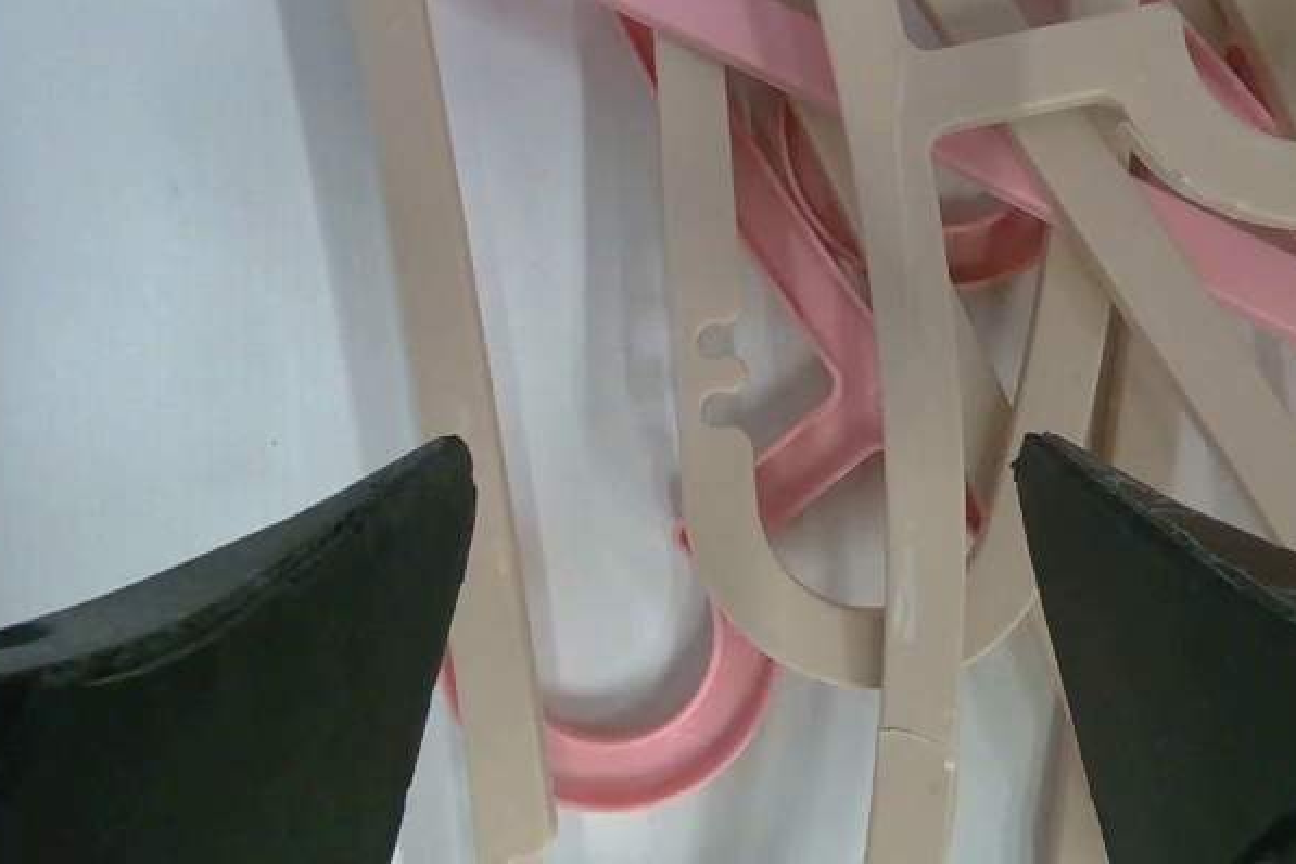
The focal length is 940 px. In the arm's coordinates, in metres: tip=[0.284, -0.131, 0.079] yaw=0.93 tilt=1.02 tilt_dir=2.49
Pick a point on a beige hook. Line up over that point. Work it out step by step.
Beige hook: at (448, 352)
Spot straight below the gripper: (745, 461)
Offset right in the picture ≈ -0.064 m
Offset up in the picture ≈ 0.024 m
Picture right, in the arm's axes = (cos(yaw), sin(yaw)) = (cos(0.93), sin(0.93)) = (0.598, 0.802)
Picture up, in the arm's axes = (-sin(yaw), cos(yaw)) = (-0.802, 0.598)
Move = offset right * picture right + offset up * picture up = -0.064 * (0.598, 0.802) + 0.024 * (-0.802, 0.598) = (-0.058, -0.037) m
Target = tip + move = (0.284, -0.131) + (-0.058, -0.037) = (0.226, -0.168) m
Length of the move = sqrt((-0.058)^2 + (-0.037)^2) = 0.069 m
Lined up already (within 0.02 m)? 0.069 >= 0.02, so no
